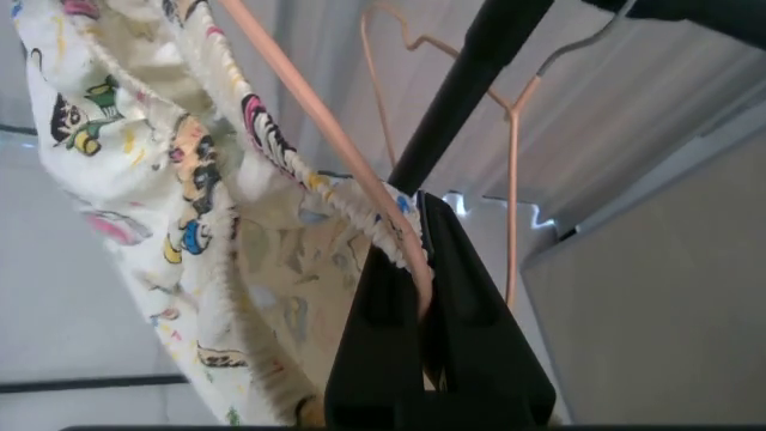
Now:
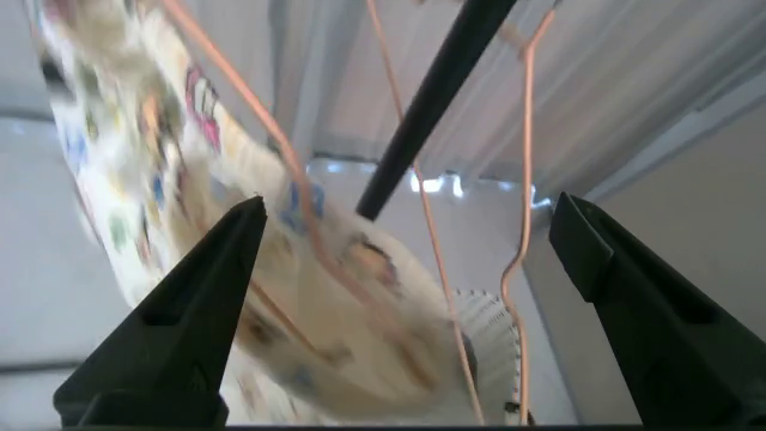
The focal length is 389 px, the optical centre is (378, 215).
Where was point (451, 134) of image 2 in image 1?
[454, 155]
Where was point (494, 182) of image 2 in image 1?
[498, 202]
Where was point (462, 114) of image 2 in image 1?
[465, 136]
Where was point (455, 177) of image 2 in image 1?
[458, 197]
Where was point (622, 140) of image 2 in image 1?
[627, 163]
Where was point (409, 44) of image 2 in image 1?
[413, 69]
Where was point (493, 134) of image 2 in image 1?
[496, 156]
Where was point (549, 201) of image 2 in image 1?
[554, 222]
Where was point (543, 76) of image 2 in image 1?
[546, 100]
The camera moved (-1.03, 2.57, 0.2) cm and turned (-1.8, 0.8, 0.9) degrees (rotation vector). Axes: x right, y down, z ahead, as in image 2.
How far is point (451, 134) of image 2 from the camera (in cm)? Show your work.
Same point in image 1: (454, 155)
Lens distortion: small
Corrected for the turn = (454, 155) rotated by (1.8, -0.8, -0.9) degrees = (448, 141)
Parallax in y = 141 - 134 = 7 px, too small to triangulate
Depth by eye ≈ 135.5 cm
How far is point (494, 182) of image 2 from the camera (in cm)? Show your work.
Same point in image 1: (498, 202)
Lens distortion: small
Corrected for the turn = (498, 202) rotated by (1.8, -0.8, -0.9) degrees = (492, 188)
Parallax in y = 188 - 182 = 6 px, too small to triangulate
Depth by eye ≈ 165.4 cm
